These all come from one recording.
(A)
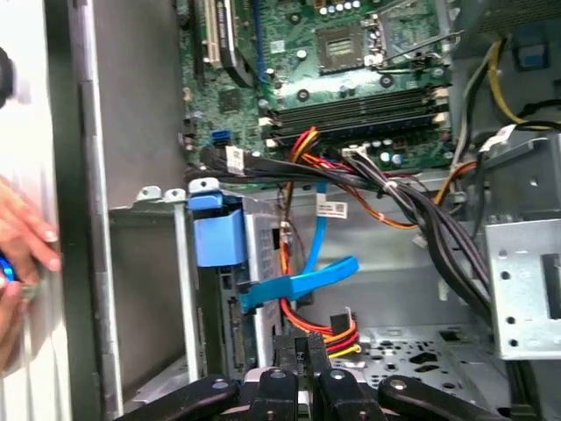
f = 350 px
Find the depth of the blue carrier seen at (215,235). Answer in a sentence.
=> The camera is 7.4 inches from the blue carrier seen at (215,235).
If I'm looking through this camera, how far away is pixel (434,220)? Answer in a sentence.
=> Its depth is about 8.6 inches.
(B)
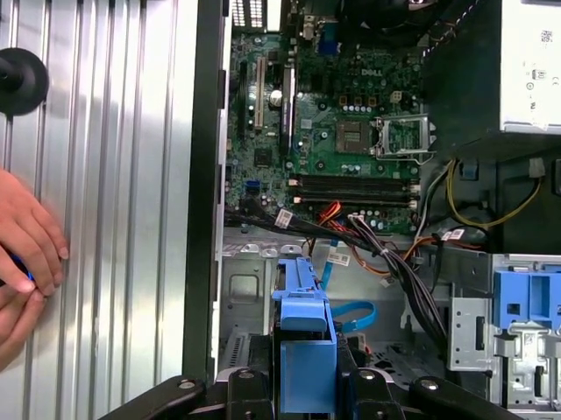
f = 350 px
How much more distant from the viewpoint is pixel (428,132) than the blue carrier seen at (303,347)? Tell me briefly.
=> 11.2 inches, approximately.
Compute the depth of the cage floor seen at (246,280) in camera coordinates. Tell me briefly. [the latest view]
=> Close to 17.2 inches.
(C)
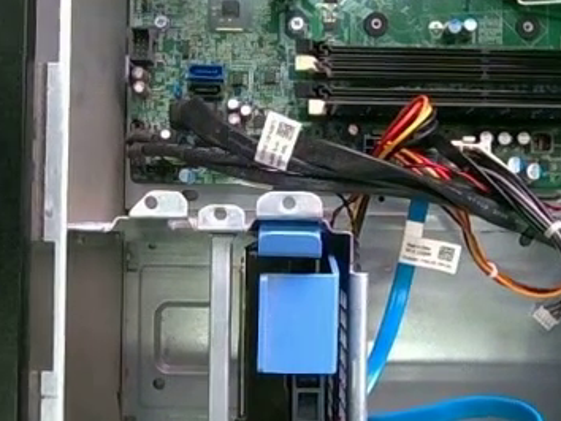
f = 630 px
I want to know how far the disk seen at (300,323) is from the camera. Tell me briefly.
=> Looks like 6.5 inches.
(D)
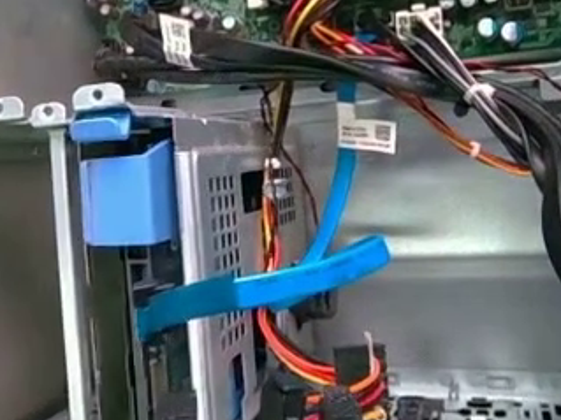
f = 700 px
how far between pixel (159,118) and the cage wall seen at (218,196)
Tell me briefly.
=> About 1.4 inches.
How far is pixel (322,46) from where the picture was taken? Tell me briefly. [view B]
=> Roughly 16.7 inches from the viewpoint.
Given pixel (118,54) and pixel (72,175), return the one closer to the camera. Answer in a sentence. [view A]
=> That would be pixel (72,175).
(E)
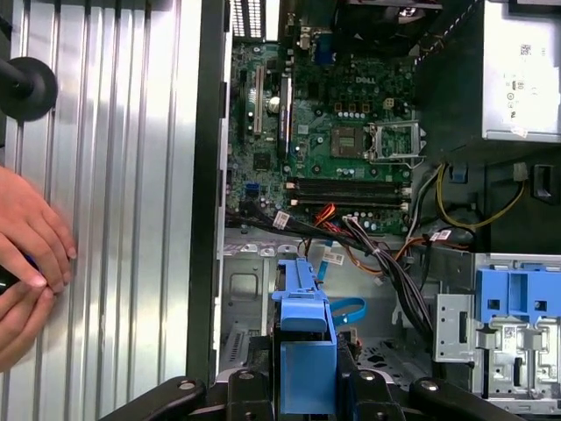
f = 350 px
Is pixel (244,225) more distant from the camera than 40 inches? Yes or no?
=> No.
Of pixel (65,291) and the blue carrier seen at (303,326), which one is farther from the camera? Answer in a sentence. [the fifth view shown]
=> My answer is pixel (65,291).
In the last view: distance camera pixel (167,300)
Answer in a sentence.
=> It's about 17.9 inches away.
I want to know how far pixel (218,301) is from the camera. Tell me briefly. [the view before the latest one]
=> Roughly 6.5 inches from the viewpoint.
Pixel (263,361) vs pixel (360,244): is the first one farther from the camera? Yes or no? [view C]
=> No.
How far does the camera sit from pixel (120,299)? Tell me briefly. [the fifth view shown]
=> Approximately 17.9 inches.
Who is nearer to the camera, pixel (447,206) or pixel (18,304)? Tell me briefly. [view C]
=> Closer: pixel (18,304)
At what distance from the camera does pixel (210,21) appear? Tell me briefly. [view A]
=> Roughly 13.0 inches.
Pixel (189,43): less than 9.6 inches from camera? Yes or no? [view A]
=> No.
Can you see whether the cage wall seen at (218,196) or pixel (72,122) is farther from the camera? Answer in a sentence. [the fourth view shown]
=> I'd go with the cage wall seen at (218,196).
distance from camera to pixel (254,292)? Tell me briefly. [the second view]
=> Approximately 17.2 inches.
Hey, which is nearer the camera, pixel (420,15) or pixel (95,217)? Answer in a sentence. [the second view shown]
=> Pixel (420,15) is closest.
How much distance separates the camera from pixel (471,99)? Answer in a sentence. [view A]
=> Its depth is about 11.4 inches.
